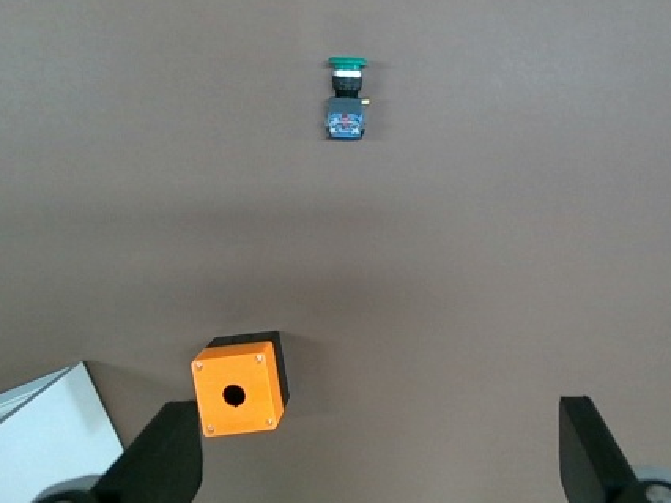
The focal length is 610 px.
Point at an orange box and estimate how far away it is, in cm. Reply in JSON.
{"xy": [240, 382], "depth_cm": 58.9}
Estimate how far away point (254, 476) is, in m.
0.664
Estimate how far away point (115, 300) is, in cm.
64.1
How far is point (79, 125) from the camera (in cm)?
61.8
